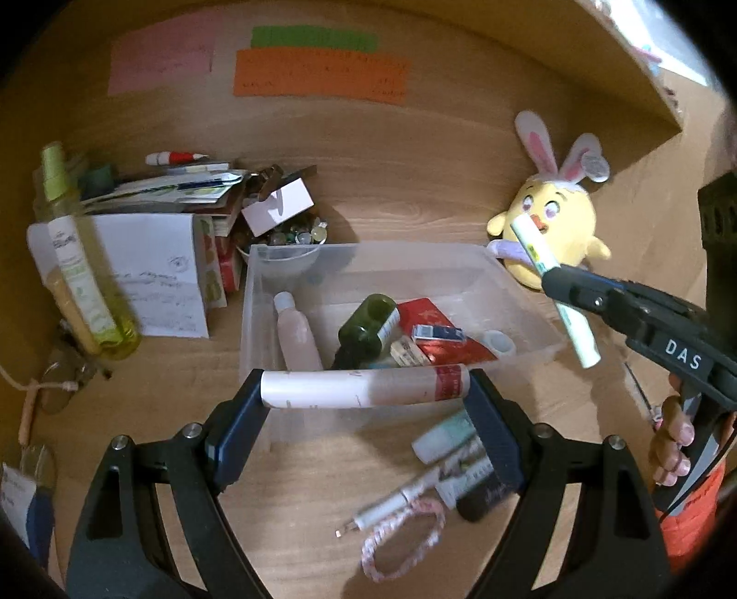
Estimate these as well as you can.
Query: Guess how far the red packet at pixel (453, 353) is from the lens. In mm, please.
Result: about 249 millimetres
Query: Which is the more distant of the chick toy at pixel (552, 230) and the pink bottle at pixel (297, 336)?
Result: the chick toy
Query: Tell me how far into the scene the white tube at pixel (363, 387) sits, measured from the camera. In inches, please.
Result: about 4.0 inches
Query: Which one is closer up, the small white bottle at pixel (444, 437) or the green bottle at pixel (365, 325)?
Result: the small white bottle
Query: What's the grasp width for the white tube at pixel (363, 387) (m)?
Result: about 0.015 metres
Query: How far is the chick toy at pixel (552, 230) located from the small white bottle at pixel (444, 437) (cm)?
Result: about 30.8 centimetres
